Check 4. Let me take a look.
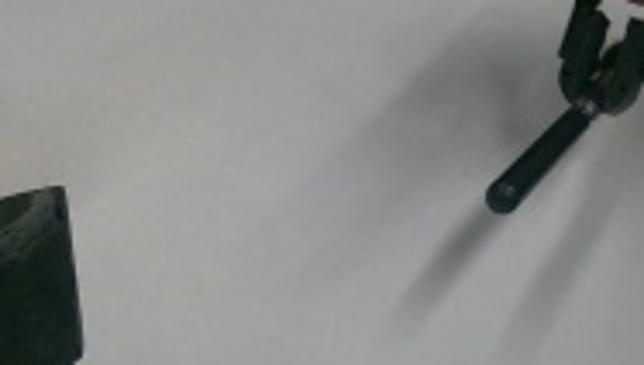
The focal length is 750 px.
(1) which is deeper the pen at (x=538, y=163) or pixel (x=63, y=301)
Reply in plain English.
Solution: The pen at (x=538, y=163) is the more distant one.
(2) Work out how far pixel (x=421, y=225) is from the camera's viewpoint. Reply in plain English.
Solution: Roughly 303 millimeters.
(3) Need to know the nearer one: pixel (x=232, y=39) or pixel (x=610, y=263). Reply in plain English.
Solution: Should be pixel (x=610, y=263).
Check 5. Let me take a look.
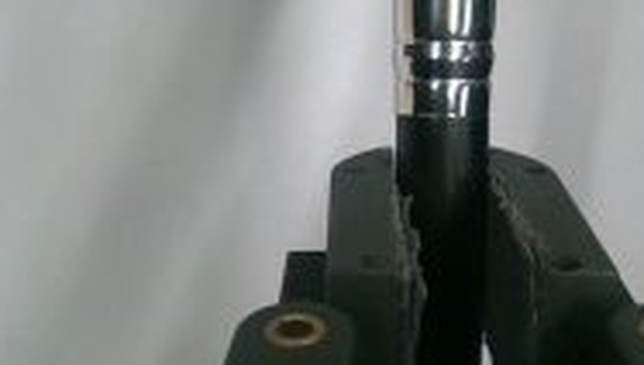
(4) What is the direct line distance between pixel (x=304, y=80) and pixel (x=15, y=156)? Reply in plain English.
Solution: Looks like 70 millimeters.
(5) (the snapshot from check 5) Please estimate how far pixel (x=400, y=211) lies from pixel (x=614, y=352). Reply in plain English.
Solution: Just about 31 millimeters.
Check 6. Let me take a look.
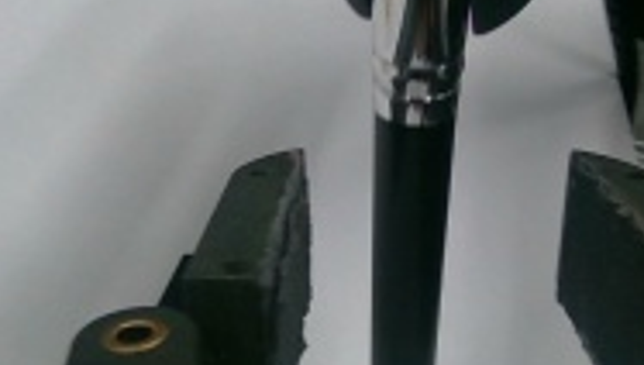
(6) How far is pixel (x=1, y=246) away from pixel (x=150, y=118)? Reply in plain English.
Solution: ~76 millimeters
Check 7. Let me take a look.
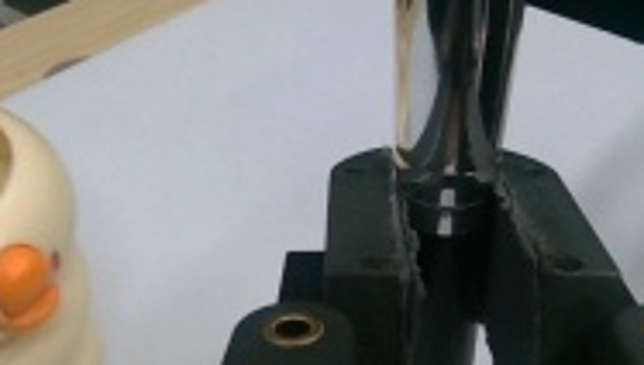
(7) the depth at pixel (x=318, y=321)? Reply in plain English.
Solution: Close to 74 millimeters.
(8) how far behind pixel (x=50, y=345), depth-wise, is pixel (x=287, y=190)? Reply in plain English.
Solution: Looks like 145 millimeters.
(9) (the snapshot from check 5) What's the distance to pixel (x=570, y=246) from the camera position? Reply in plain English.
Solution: The camera is 79 millimeters from pixel (x=570, y=246).
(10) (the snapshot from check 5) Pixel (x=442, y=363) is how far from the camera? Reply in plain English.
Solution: That's 90 millimeters.
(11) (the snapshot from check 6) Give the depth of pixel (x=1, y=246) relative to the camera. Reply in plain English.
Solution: The camera is 239 millimeters from pixel (x=1, y=246).
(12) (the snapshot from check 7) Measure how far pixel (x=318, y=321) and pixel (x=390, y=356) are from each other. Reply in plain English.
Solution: The distance is about 11 millimeters.
